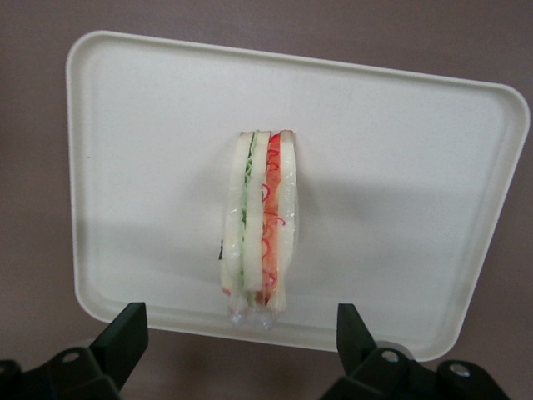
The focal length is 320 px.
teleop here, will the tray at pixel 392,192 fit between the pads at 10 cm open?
nope
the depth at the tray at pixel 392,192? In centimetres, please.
28.4
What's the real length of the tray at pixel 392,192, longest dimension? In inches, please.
15.0
